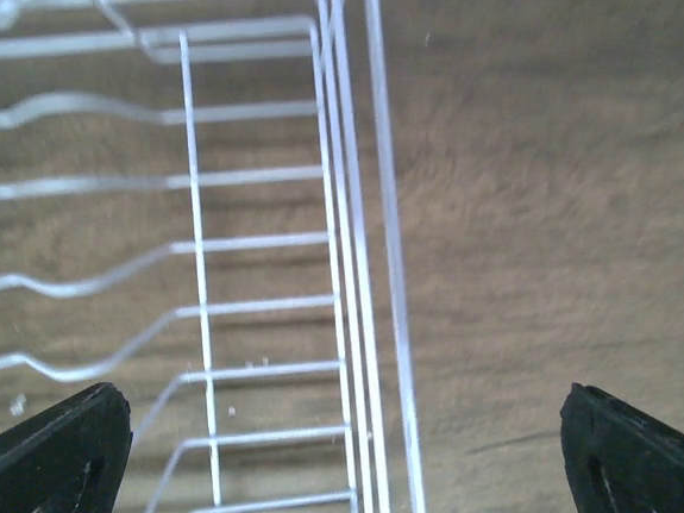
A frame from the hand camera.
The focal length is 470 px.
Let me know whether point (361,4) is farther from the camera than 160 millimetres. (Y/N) Y
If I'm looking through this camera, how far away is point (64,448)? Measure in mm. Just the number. 75
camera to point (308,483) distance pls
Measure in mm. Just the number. 234
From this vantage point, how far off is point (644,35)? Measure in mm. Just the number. 249
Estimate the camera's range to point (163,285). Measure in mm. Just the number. 236
